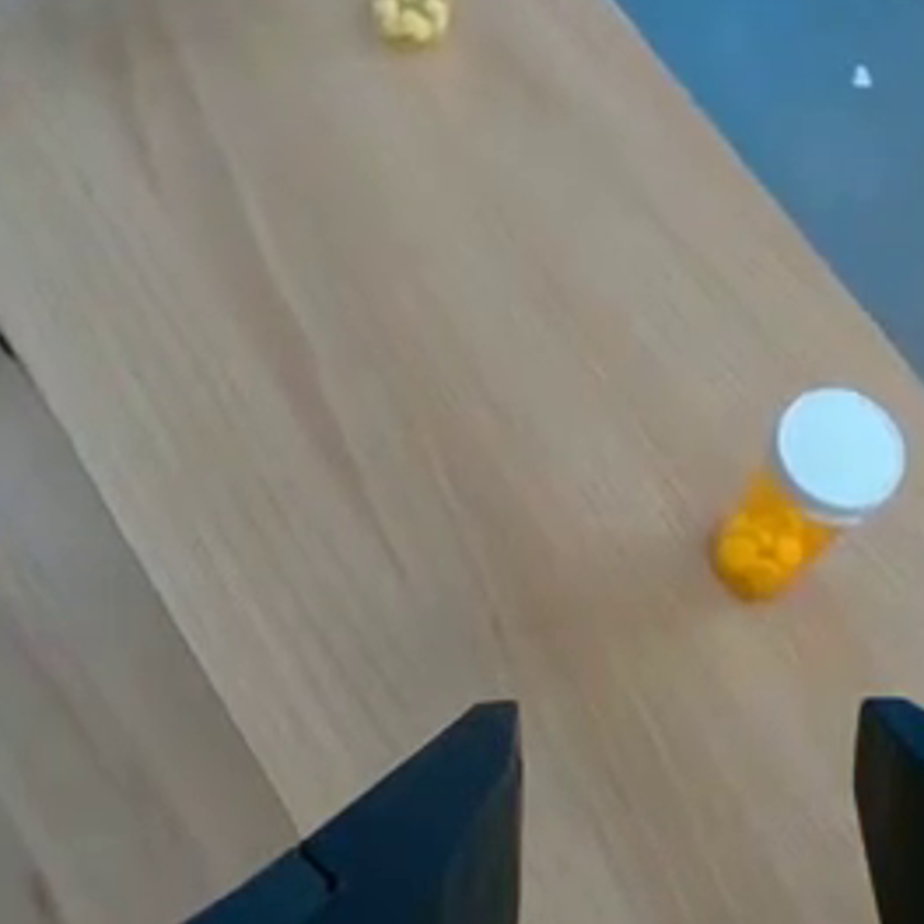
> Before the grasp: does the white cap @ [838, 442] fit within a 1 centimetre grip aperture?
No.
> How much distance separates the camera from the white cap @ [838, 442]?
22.4 centimetres.
